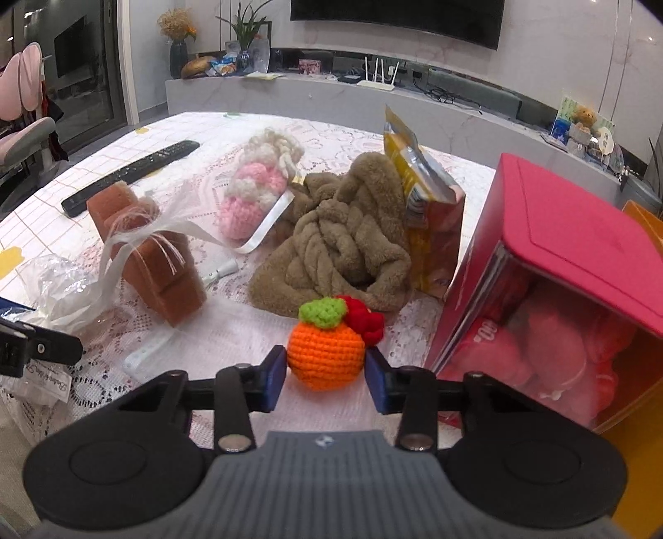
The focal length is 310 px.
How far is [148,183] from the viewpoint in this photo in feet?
1.071

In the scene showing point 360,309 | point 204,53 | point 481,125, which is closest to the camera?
point 360,309

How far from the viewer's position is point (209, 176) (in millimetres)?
337

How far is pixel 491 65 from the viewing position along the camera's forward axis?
3.909 feet

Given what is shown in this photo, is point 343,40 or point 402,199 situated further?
point 343,40

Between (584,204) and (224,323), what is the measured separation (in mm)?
226

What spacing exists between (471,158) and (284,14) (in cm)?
143.6

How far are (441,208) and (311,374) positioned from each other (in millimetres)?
105

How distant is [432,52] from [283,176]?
1.686 m

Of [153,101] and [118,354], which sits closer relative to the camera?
[118,354]

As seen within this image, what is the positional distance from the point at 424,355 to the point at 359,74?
1.830 m

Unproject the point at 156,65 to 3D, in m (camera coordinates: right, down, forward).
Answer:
(-1.343, -1.685, 1.717)

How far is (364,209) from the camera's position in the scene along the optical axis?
7.32 inches

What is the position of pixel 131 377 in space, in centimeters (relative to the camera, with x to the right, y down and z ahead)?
(-12.0, 6.0, 15.7)

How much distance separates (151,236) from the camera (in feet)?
0.464

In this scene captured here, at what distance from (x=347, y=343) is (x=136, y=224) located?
0.132 meters

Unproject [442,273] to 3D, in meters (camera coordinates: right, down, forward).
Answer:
(0.082, -0.005, 0.213)

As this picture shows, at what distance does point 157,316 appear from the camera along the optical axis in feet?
0.629

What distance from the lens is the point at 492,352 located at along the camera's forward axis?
0.384 feet

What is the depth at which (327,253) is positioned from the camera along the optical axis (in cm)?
19.1

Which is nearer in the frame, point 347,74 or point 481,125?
point 481,125

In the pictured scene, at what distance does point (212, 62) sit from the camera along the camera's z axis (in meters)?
1.633

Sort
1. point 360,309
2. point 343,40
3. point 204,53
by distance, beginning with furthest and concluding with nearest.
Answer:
1. point 204,53
2. point 343,40
3. point 360,309
